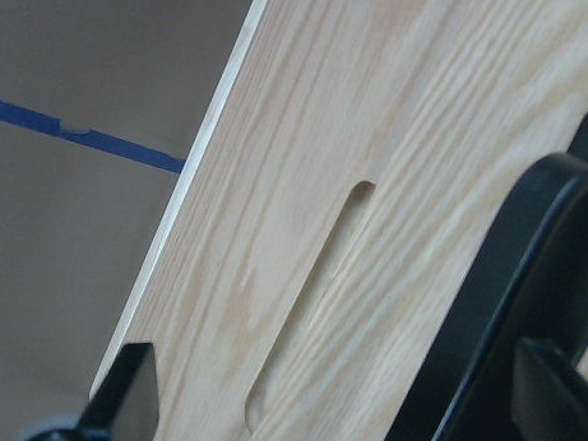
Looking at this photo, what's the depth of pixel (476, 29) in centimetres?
20.8
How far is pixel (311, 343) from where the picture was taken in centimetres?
23.7
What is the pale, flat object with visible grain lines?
A wooden board or panel
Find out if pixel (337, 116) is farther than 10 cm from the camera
yes
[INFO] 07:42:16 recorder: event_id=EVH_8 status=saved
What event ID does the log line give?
EVH_8
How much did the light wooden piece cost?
I can't tell its price from the photo.
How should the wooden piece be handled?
Hold it gently but firmly, and avoid scraping its surface with the gripper.
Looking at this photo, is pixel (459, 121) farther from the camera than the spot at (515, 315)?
yes
